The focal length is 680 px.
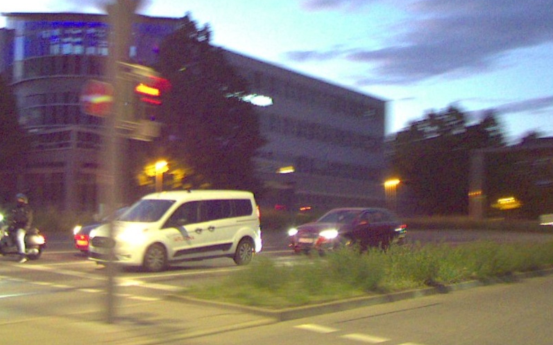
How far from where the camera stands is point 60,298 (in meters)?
10.0

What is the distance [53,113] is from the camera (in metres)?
51.4

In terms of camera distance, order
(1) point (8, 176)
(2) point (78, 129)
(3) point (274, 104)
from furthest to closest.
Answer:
(3) point (274, 104)
(1) point (8, 176)
(2) point (78, 129)

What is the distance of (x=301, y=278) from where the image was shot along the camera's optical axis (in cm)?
1129

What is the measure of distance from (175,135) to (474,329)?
109 feet

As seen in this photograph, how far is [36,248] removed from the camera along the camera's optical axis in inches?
665

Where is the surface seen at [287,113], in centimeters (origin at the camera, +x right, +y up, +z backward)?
(88, 576, -7104)

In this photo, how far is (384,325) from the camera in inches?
362

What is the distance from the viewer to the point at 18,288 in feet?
36.8

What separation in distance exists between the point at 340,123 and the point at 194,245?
65.3 metres

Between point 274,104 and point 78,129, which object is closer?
point 78,129

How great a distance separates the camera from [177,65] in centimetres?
4121

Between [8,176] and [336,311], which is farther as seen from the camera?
[8,176]

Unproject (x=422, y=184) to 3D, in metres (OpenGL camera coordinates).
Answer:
(16.17, -1.37, -82.19)

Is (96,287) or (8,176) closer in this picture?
(96,287)

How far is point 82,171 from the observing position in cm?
4329

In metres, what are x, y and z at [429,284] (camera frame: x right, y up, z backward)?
(2.67, -1.94, -12.91)

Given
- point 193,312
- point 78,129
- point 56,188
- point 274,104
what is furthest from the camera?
point 274,104

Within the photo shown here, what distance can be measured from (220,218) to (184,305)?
6991 mm

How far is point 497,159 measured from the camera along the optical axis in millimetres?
75830

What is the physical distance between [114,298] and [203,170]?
107ft

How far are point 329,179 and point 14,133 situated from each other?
3538cm

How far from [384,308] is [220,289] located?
246 centimetres
